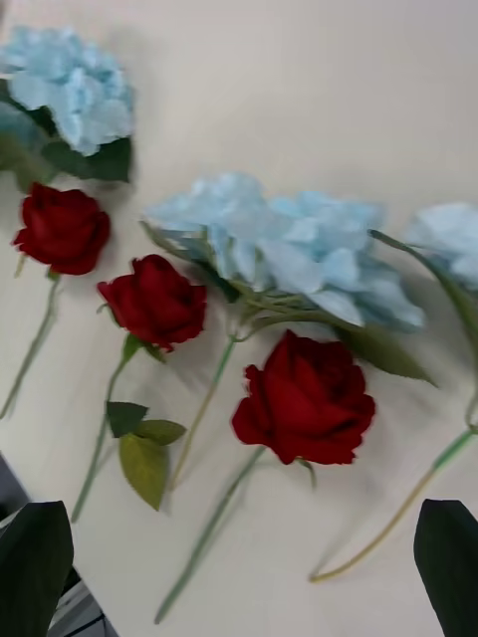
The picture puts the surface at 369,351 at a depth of 245 mm.
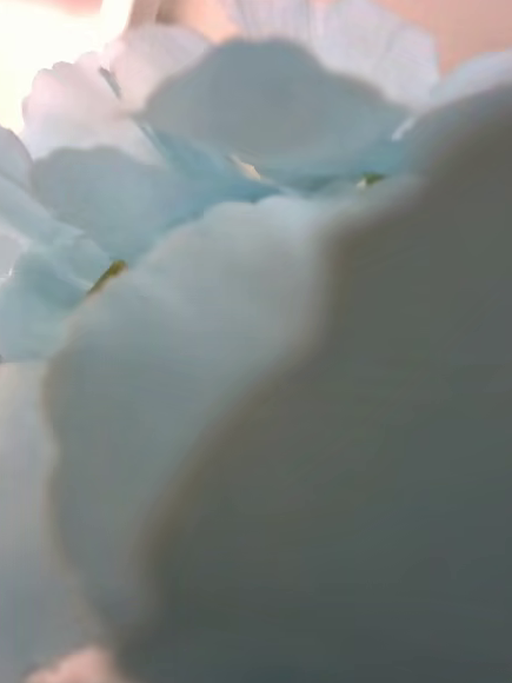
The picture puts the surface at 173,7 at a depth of 227 mm.
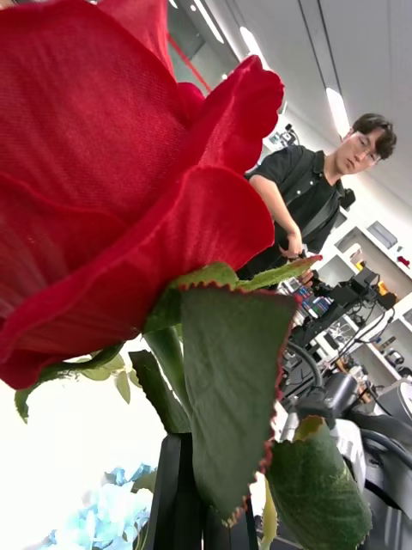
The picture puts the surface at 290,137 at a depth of 2243 mm.
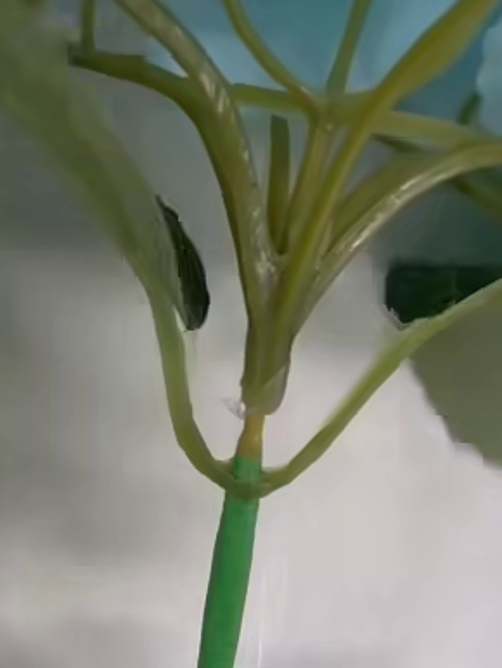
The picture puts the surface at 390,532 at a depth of 129 mm.
